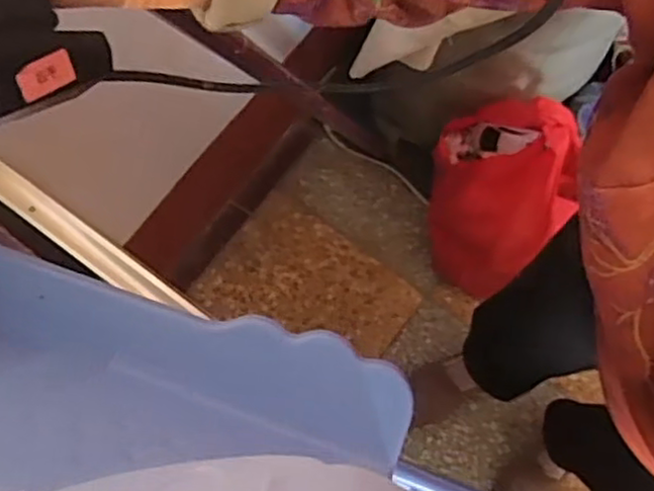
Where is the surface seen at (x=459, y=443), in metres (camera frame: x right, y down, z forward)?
(0.259, 0.389, 1.390)

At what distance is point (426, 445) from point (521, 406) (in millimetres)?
213

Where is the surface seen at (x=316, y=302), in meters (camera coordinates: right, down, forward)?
(-0.022, 0.119, 1.472)

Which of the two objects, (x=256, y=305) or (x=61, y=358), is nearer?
(x=61, y=358)

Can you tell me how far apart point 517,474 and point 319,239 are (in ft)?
2.010

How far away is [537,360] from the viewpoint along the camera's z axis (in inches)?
47.02

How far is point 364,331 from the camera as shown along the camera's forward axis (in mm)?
1436

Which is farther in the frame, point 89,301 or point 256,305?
point 256,305

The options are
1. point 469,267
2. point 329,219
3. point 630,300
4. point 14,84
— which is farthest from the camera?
point 329,219

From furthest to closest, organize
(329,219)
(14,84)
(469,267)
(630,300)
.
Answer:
(329,219), (469,267), (630,300), (14,84)

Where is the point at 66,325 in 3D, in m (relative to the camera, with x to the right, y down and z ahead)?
(-0.096, 0.029, 0.254)

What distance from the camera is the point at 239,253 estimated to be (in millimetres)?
1488

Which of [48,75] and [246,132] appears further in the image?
[246,132]

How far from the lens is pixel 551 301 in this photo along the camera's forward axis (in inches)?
42.38

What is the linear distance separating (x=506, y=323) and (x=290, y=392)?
949 millimetres

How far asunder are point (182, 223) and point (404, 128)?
517 mm

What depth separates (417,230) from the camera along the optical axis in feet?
5.026

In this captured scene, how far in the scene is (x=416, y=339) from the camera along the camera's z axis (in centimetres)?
144.9

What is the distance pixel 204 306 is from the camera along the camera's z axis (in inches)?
57.15

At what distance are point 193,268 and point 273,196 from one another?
0.238 metres

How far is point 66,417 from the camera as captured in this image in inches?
8.21

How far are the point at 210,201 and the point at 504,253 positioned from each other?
63.2 centimetres

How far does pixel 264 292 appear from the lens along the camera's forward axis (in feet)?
4.827
